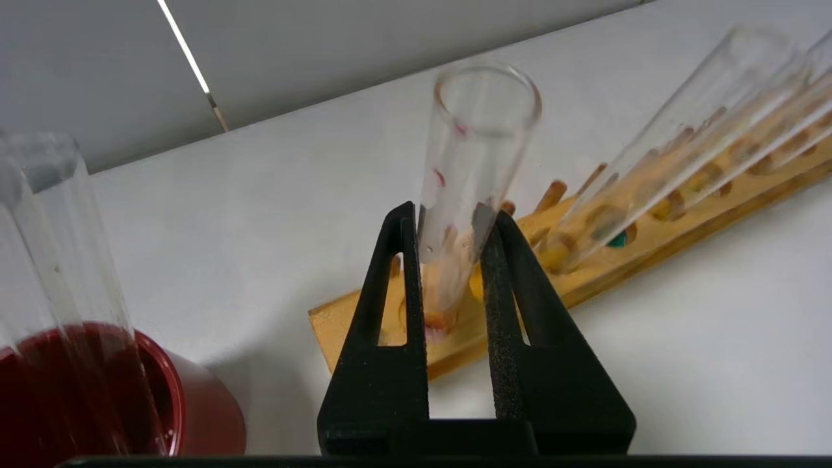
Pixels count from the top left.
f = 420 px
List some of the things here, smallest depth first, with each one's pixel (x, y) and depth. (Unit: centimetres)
1. red cup: [199, 416]; 16.5 cm
2. wooden test tube rack: [651, 241]; 18.4 cm

